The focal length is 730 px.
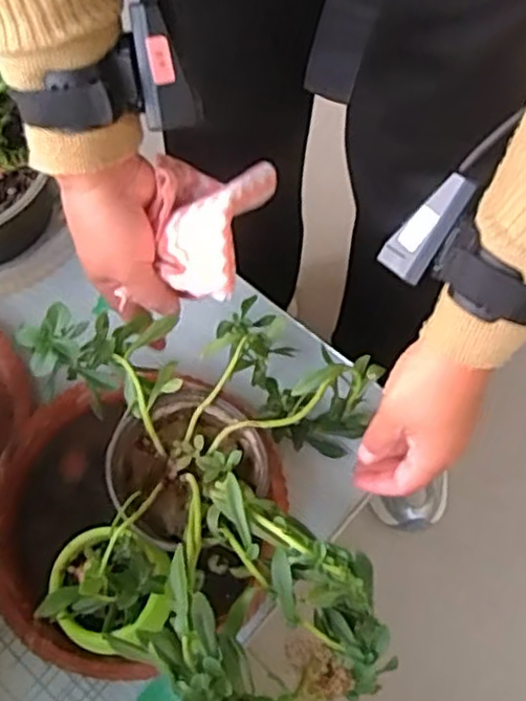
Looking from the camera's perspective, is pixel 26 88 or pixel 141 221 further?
pixel 141 221

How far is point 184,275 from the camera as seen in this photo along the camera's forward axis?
18.59 inches

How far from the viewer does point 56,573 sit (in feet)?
1.479

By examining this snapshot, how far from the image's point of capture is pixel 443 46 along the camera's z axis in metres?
0.491

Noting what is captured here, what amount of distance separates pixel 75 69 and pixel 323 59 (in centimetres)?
14.8

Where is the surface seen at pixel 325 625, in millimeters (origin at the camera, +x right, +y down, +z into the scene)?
(39, 173, 461)

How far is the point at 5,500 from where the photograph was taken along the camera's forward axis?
20.28 inches

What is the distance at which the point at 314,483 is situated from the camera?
1.773 feet

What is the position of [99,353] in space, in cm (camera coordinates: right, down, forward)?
(-11.0, 0.2, 48.9)

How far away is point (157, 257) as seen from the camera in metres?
0.480

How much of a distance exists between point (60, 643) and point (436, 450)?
0.274m

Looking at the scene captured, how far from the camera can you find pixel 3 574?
493 mm

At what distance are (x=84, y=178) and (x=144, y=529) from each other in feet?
0.713

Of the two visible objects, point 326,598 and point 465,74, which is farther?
point 465,74

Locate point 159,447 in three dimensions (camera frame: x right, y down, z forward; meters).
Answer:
(-0.069, 0.065, 0.487)

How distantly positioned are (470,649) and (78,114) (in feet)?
2.791

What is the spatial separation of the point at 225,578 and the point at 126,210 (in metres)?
0.264

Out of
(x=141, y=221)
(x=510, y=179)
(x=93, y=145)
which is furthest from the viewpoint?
(x=141, y=221)

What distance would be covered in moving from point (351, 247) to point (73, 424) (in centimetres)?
45.5

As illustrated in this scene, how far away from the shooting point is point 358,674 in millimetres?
454

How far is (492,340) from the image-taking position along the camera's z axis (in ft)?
1.332

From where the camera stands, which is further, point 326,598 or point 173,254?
point 173,254

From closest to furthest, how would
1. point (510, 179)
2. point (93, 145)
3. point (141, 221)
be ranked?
point (510, 179) < point (93, 145) < point (141, 221)
